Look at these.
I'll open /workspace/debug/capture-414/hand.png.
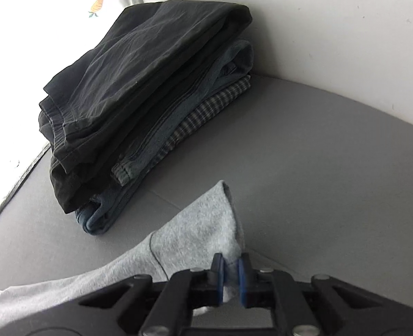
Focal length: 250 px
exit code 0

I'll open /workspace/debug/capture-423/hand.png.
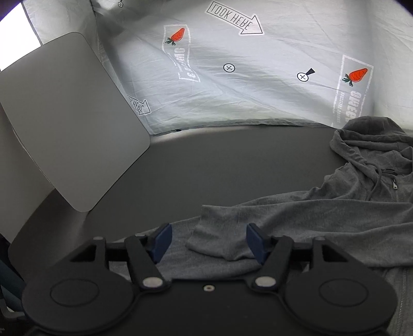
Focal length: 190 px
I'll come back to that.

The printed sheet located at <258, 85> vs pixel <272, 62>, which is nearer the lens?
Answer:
pixel <272, 62>
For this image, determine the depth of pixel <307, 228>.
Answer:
approximately 27.1 cm
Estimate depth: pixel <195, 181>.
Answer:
approximately 45.2 cm
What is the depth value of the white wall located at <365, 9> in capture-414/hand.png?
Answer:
approximately 17.7 cm
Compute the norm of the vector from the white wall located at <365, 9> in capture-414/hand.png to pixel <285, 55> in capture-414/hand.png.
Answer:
approximately 14.1 cm
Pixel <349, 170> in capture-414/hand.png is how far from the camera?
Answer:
approximately 21.7 cm
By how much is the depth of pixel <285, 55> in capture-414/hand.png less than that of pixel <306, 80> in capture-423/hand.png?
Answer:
8.1 cm
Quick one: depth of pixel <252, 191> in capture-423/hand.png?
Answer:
approximately 37.5 cm
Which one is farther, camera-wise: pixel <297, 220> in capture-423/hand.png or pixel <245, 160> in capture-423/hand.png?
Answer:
pixel <245, 160> in capture-423/hand.png
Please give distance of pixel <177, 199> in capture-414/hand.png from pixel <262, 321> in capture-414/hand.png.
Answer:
approximately 16.1 cm
